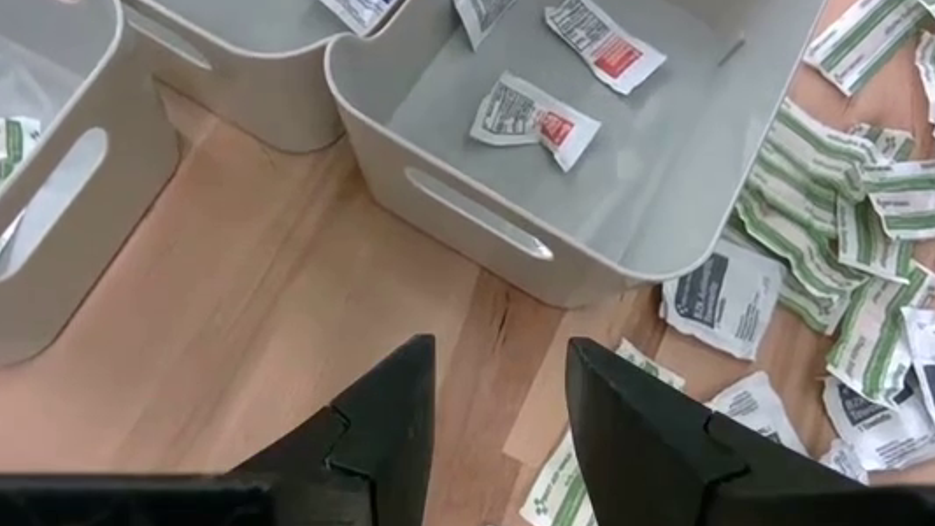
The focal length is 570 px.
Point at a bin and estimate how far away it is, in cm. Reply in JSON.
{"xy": [685, 2], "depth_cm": 29.0}
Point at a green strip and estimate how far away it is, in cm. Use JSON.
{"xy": [572, 504], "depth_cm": 22.3}
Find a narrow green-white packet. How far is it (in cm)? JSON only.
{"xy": [934, 199], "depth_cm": 28.1}
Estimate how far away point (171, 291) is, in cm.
23.3
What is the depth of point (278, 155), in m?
0.255
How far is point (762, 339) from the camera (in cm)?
25.3
